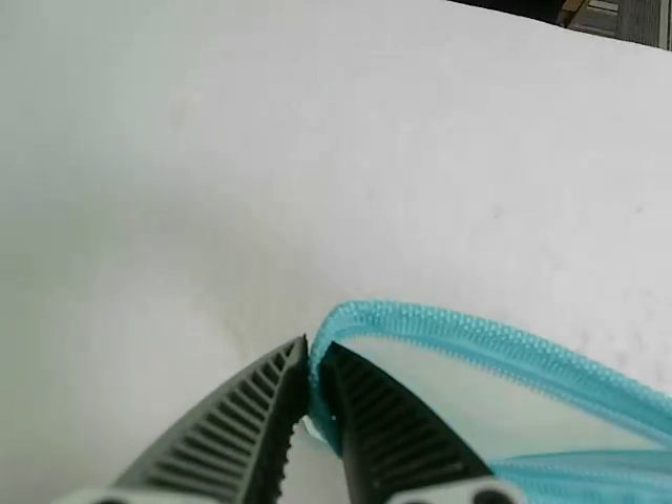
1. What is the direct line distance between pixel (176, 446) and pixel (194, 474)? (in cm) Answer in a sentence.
My estimate is 0.8cm.
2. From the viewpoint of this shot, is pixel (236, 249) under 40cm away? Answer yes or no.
yes
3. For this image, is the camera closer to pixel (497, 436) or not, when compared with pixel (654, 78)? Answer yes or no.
yes
